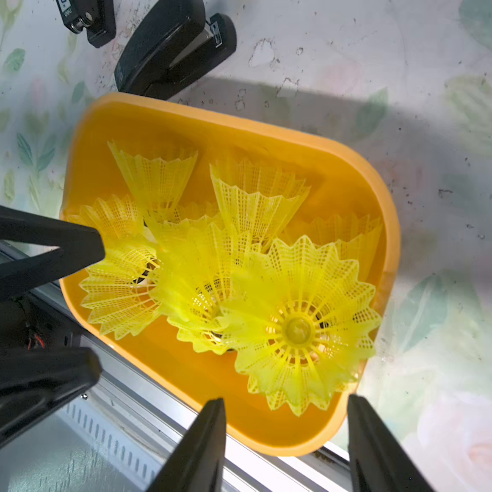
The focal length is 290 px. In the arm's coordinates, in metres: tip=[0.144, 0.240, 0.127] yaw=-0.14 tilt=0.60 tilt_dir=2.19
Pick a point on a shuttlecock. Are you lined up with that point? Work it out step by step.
Shuttlecock: at (299, 332)
Spot straight below the gripper: (316, 358)
Offset right in the image ≈ -0.007 m
Offset up in the image ≈ 0.010 m
Image right, in the arm's axes = (cos(yaw), sin(yaw)) = (cos(-0.14), sin(-0.14)) = (0.990, -0.140)
Image up, in the arm's axes = (-sin(yaw), cos(yaw)) = (0.140, 0.990)
Move = offset right × image right + offset up × image up = -0.007 × (0.990, -0.140) + 0.010 × (0.140, 0.990) = (-0.006, 0.011) m
Target = tip + move = (0.144, 0.240) + (-0.006, 0.011) = (0.138, 0.251) m
Length of the move = √((-0.006)² + 0.011²) = 0.013 m
Lined up (within 0.02 m)? 0.013 < 0.02, so yes
